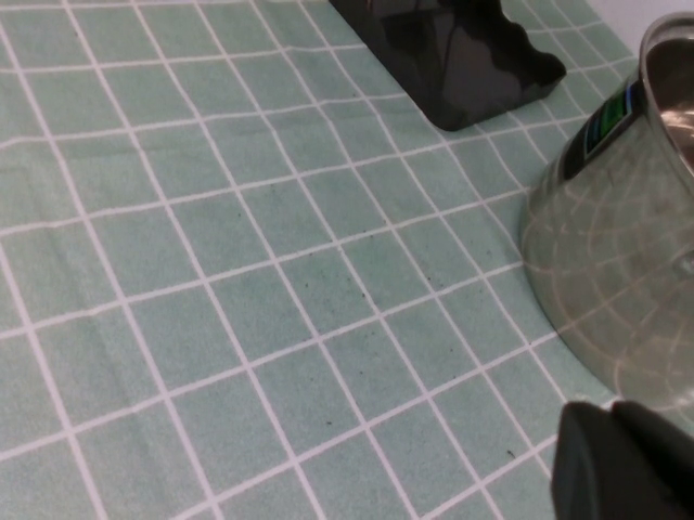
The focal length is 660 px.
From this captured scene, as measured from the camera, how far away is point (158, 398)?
10.93 inches

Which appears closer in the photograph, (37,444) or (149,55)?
(37,444)

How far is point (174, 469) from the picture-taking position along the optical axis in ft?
0.870

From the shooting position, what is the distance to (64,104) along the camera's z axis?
1.103ft

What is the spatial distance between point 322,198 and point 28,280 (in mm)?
156

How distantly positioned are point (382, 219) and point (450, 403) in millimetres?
112

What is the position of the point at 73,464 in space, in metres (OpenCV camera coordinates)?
(-0.103, 0.073, 0.253)

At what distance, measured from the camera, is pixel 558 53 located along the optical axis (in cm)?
55.3

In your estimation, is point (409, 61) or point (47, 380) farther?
point (409, 61)

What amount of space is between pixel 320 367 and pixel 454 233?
0.434 feet

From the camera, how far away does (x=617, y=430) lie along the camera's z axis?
0.102 meters

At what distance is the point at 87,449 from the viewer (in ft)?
0.845

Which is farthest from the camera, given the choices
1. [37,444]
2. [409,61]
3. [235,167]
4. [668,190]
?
[409,61]

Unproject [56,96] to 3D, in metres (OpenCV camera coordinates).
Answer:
(-0.146, -0.090, 0.337)

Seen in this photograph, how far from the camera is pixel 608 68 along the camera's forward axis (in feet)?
1.868

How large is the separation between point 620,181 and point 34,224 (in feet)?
0.908

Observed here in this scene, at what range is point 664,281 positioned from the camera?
12.45 inches

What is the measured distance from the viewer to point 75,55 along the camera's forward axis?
0.355 metres

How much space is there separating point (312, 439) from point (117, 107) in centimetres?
20.0

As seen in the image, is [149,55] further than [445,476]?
Yes

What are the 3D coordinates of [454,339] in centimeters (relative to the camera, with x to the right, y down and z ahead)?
(5.9, 3.5, 35.3)

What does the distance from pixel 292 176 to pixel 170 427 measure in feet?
0.519

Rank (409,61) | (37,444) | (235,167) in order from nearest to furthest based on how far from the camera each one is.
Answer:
(37,444), (235,167), (409,61)
